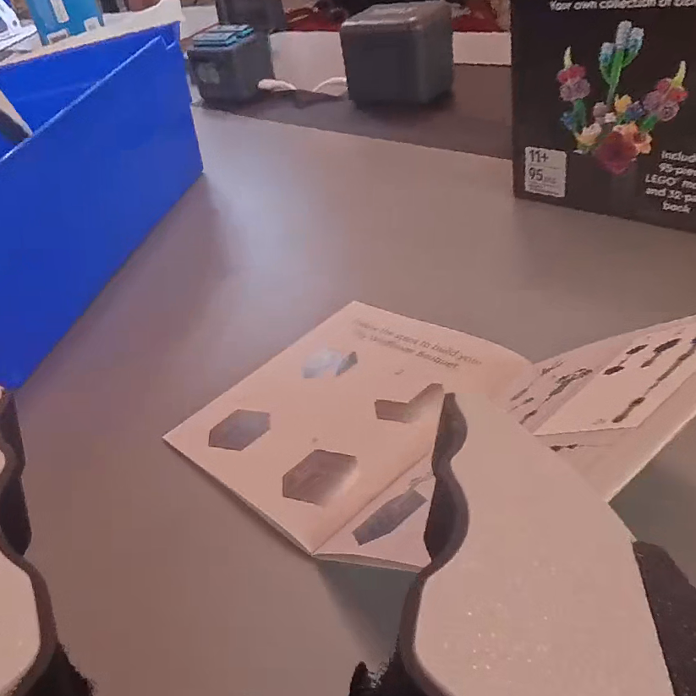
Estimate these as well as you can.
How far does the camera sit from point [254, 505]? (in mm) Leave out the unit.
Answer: 246
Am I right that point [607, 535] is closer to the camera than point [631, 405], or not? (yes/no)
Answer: yes
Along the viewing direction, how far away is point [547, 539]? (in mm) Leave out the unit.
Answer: 92
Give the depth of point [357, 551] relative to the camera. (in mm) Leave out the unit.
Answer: 206
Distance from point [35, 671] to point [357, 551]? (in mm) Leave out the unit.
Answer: 150
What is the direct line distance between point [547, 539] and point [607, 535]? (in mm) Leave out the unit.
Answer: 8
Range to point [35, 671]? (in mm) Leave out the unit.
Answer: 63
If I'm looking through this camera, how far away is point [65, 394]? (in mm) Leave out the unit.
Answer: 334
